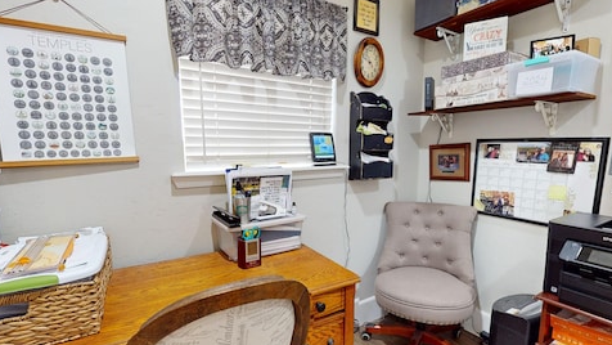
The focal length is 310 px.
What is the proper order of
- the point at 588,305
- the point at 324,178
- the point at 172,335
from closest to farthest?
the point at 172,335, the point at 588,305, the point at 324,178

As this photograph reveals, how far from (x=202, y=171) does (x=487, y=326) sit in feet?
6.90

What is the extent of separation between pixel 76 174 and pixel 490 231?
7.65ft

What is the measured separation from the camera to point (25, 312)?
2.68 feet

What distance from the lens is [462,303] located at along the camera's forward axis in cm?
166

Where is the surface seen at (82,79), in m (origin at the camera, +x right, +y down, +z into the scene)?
(-0.90, -0.37, 1.30)

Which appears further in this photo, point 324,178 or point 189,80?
point 324,178

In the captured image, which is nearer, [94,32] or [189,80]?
[94,32]

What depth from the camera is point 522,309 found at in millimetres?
1588

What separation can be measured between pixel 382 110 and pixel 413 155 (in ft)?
1.76

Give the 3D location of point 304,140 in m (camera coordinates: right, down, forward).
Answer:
(-0.01, -0.19, 1.96)

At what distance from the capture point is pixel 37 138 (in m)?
1.25

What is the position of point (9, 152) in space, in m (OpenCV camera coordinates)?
(-1.11, -0.07, 1.21)

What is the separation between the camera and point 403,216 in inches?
87.2

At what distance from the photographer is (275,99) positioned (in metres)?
1.84

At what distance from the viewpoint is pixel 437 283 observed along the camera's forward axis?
72.3 inches

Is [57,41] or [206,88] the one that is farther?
[206,88]

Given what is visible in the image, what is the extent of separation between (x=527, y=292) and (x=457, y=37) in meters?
1.71

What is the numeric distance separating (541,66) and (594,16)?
0.43m

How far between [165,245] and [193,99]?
2.37 feet

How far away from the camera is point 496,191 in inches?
78.4

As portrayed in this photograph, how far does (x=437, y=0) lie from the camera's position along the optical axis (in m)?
2.00

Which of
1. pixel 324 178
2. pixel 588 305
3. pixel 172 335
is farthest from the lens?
pixel 324 178
